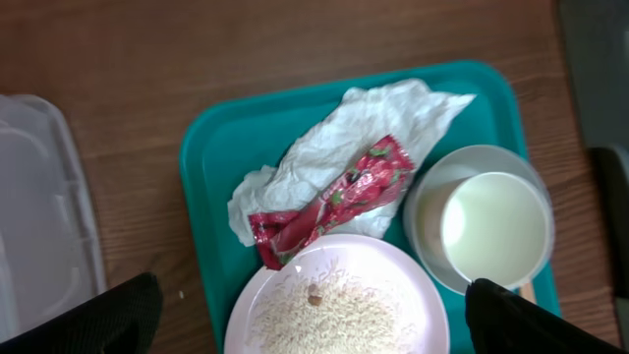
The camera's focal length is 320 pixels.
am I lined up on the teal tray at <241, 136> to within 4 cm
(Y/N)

N

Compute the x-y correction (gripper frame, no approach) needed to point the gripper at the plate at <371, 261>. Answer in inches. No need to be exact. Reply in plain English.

The in-plane displacement from the gripper axis to the plate at <371, 261> amounts to 2 in to the right and 4 in down.

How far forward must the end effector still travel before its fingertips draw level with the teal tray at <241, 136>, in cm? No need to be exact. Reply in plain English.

The remaining forward travel before the fingers are even with the teal tray at <241, 136> is 19 cm.

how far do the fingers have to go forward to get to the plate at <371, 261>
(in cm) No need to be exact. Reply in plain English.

Counting only the direction the gripper points, the plate at <371, 261> is ahead of the jaw tips by 14 cm.

